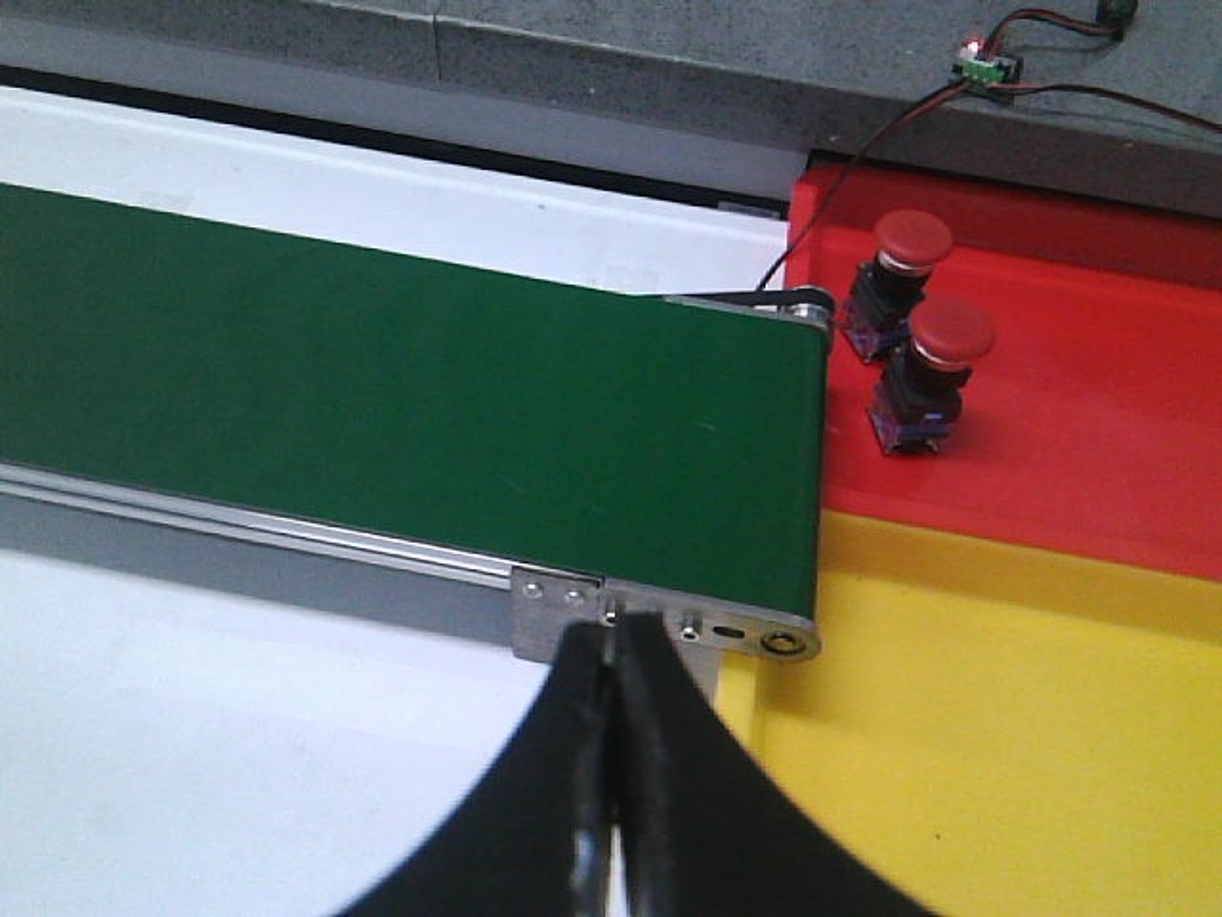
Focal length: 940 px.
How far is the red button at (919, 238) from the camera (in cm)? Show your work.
Real size ≈ 3.5 cm
Edge pixels: (877, 238), (951, 238)
Size in the image = 951 − 877 = 74 px
Depth = focal length × real size ÷ size in the image = 940 × 3.5 ÷ 74 = 44.5 cm
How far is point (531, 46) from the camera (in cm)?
52.0
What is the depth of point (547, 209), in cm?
57.7
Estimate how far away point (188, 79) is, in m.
0.594
